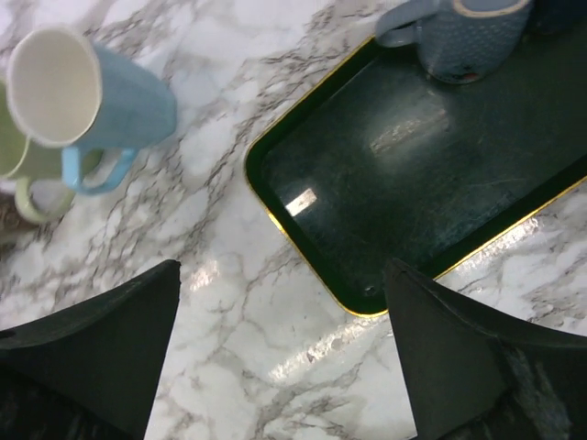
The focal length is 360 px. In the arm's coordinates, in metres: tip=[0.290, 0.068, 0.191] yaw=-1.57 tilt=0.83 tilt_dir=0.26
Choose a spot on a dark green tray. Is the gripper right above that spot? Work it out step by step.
Dark green tray: pixel (418, 167)
Spot straight below the gripper: (342, 230)
Gap right in the image: about 0.063 m
Gap up in the image: about 0.053 m
Image right, in the arm's axes = (cos(yaw), sin(yaw)) = (cos(-1.57), sin(-1.57)) = (0.001, -1.000)
Image up, in the arm's axes = (-sin(yaw), cos(yaw)) = (1.000, 0.001)
Move = gap right * image right + gap up * image up = 0.063 * (0.001, -1.000) + 0.053 * (1.000, 0.001) = (0.053, -0.063) m
New position = tip + move = (0.290, 0.068) + (0.053, -0.063) = (0.343, 0.005) m
Distance to move = sqrt(0.053^2 + (-0.063)^2) = 0.082 m
Lined up (within 0.02 m)? 0.082 >= 0.02, so no
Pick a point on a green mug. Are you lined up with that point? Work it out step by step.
Green mug: pixel (27, 162)
Spot straight below the gripper: (342, 230)
Gap right in the image: about -0.249 m
Gap up in the image: about 0.060 m
Image right, in the arm's axes = (cos(yaw), sin(yaw)) = (cos(-1.57), sin(-1.57)) = (0.001, -1.000)
Image up, in the arm's axes = (-sin(yaw), cos(yaw)) = (1.000, 0.001)
Move = gap right * image right + gap up * image up = -0.249 * (0.001, -1.000) + 0.060 * (1.000, 0.001) = (0.060, 0.249) m
New position = tip + move = (0.290, 0.068) + (0.060, 0.249) = (0.350, 0.317) m
Distance to move = sqrt(0.060^2 + 0.249^2) = 0.256 m
Lined up (within 0.02 m)? 0.256 >= 0.02, so no
